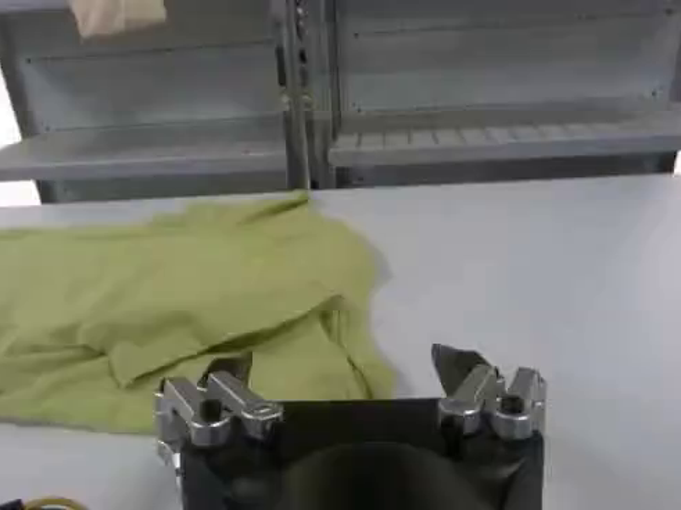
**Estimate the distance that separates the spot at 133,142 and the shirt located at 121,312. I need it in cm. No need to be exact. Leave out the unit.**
101

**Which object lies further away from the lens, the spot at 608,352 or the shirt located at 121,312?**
shirt located at 121,312

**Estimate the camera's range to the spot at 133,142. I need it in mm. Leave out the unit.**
1219

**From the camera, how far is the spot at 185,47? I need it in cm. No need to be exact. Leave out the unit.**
128

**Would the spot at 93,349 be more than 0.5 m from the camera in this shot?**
no

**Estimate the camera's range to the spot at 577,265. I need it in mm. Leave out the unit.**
388

